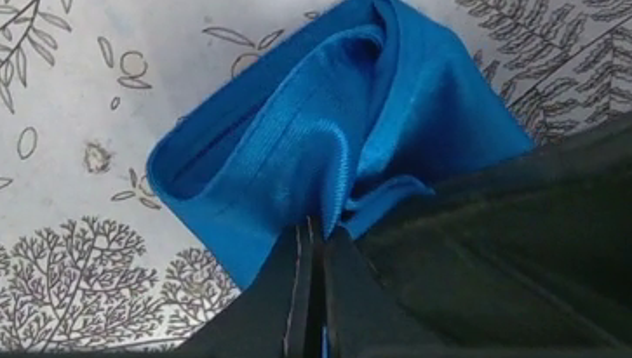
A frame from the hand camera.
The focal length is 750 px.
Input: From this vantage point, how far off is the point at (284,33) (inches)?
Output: 6.8
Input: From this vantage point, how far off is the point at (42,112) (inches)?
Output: 6.7
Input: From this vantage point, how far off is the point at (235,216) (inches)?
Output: 5.7
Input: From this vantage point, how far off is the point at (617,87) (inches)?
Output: 7.3
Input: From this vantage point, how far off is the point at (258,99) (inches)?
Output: 5.9
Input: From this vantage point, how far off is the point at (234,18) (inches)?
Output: 6.7
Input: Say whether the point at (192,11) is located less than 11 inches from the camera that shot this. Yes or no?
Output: Yes
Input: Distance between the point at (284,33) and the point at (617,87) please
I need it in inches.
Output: 3.3
